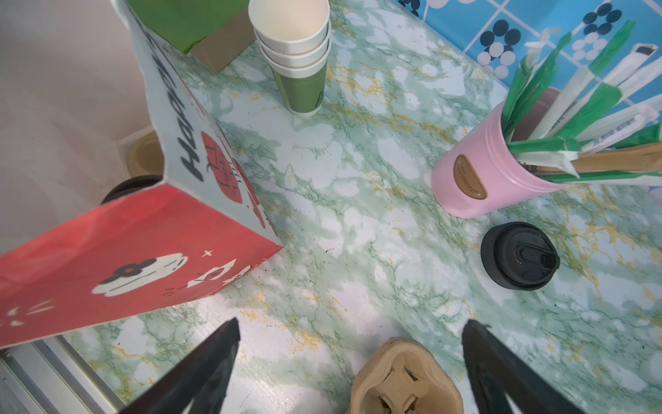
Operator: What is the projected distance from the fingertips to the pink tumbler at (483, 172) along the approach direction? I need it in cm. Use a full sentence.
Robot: The along-axis distance from the fingertips to the pink tumbler at (483, 172) works out to 18 centimeters.
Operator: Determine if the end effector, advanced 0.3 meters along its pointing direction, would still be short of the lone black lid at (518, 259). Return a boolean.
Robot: False
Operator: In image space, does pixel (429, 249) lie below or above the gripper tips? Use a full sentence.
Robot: In the photo, pixel (429, 249) is above the gripper tips.
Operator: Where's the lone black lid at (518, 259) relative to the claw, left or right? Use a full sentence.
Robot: The lone black lid at (518, 259) lies to the gripper's right.
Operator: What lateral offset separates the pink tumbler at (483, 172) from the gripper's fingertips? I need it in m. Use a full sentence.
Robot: The TCP must translate sideways to align with the pink tumbler at (483, 172), by 0.15 meters to the right.
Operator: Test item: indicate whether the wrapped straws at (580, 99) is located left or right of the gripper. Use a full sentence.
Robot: The wrapped straws at (580, 99) is positioned to the gripper's right.
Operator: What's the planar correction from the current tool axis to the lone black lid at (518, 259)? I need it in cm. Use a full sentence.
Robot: The alignment correction needed for the lone black lid at (518, 259) in the gripper's frame is 24 centimeters to the right and 12 centimeters down.
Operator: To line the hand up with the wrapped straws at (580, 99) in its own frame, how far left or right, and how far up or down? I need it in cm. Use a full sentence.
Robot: Aligning the claw with the wrapped straws at (580, 99) in the end effector's frame takes 18 centimeters to the right and 7 centimeters up.
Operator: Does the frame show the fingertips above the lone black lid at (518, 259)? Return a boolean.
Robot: False.
